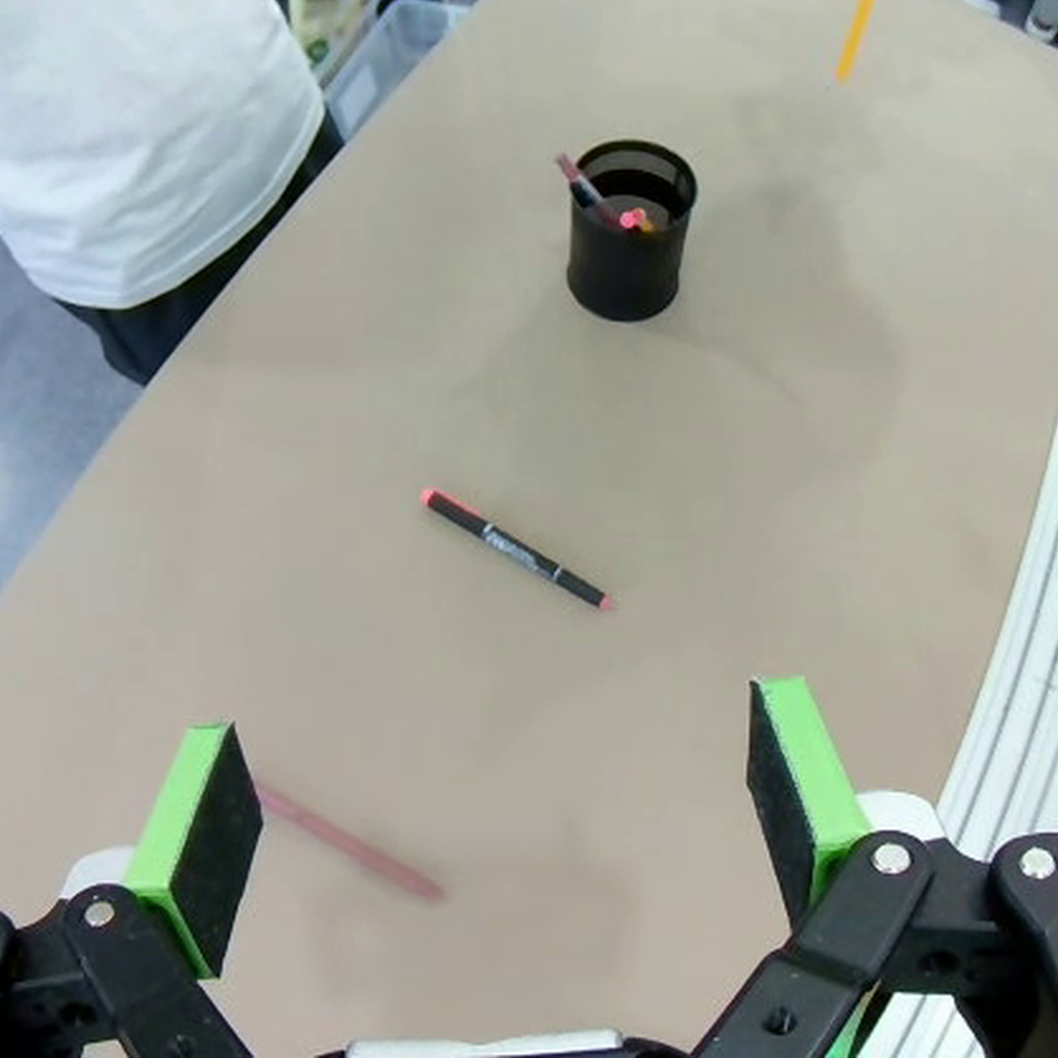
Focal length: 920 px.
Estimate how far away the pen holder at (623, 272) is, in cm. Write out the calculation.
Physical size ≈ 12.6 cm
Edge pixels: (617, 320), (642, 142)
Apparent size = √((642 − 617)² + (320 − 142)²) = 180 px
Depth = focal length × physical size ÷ apparent size = 920 × 12.6 ÷ 180 = 64.4 cm
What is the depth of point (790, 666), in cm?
53.7
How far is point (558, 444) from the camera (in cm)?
60.8
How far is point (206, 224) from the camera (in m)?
0.813
